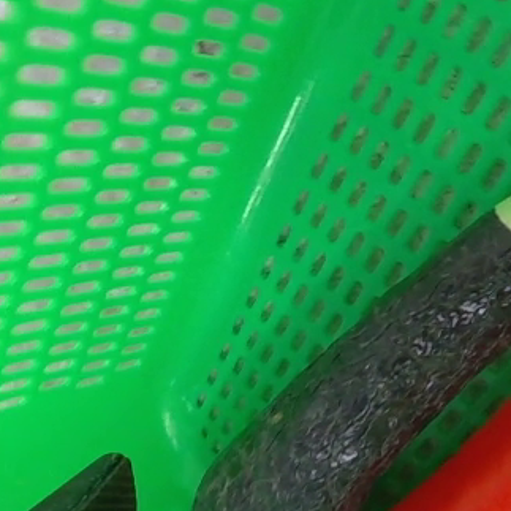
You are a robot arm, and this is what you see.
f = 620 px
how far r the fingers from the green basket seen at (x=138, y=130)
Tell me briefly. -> The distance separating the green basket seen at (x=138, y=130) from the fingertips is 3.4 in.
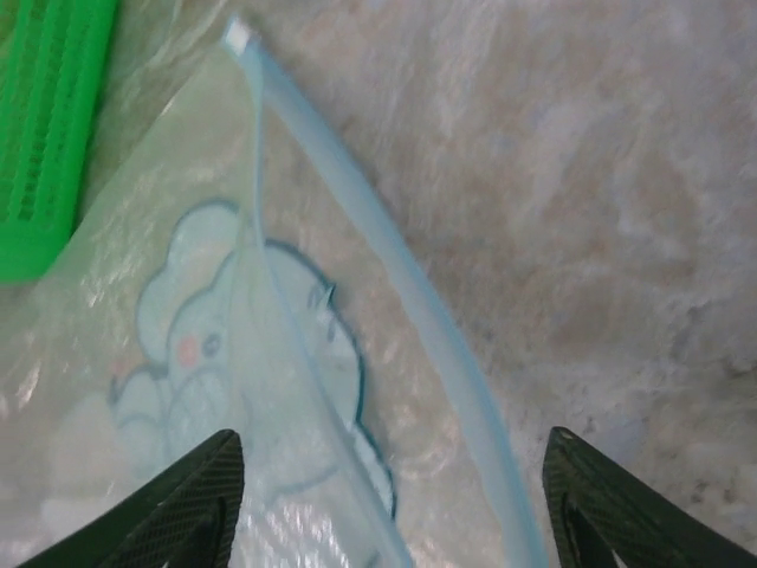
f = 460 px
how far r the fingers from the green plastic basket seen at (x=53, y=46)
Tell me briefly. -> The distance separating the green plastic basket seen at (x=53, y=46) from the fingertips is 11.2 in.
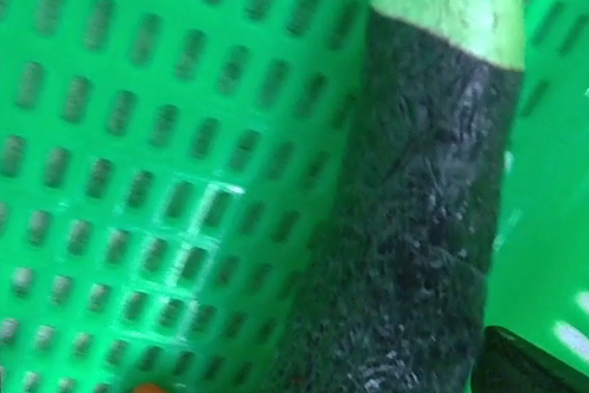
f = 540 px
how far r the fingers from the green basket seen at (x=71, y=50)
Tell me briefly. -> The distance separating the green basket seen at (x=71, y=50) from the fingertips is 2.3 in.
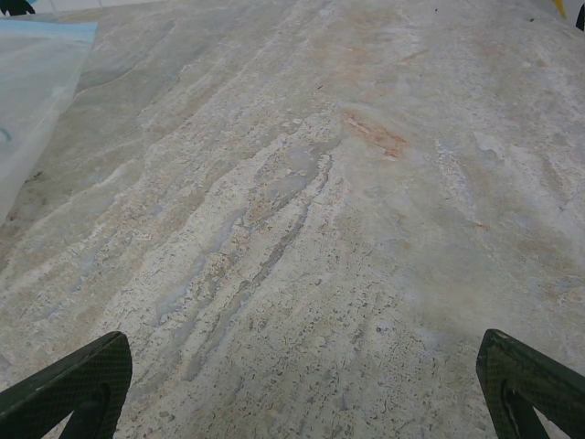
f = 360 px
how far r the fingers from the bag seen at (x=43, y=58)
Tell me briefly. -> The distance separating the bag seen at (x=43, y=58) from the fingertips is 13.1 in.
